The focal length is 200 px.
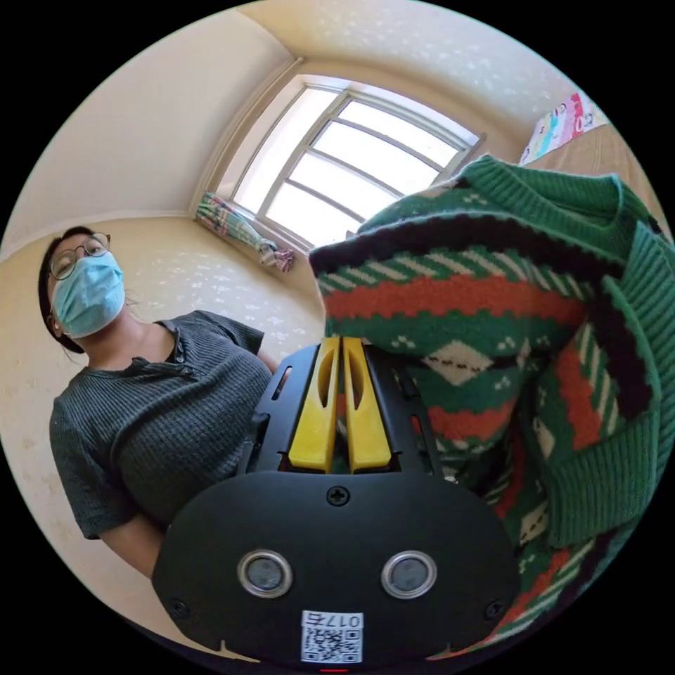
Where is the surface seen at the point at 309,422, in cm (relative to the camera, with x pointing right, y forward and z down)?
(-1.1, 7.1, 3.0)

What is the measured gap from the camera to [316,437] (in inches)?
2.58

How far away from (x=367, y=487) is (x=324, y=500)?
0.040 ft

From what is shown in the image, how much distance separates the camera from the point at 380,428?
6.9 centimetres

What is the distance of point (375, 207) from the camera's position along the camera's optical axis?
1.443m

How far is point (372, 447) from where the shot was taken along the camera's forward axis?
2.46 inches

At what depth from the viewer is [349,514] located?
1.58 inches

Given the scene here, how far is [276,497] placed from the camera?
0.043 meters

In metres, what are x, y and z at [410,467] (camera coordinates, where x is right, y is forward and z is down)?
(0.024, 0.055, 0.041)

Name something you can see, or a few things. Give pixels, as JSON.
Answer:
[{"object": "patterned sweater", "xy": [506, 337]}]

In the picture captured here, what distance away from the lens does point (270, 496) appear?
0.142 feet

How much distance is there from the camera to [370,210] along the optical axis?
1466 mm
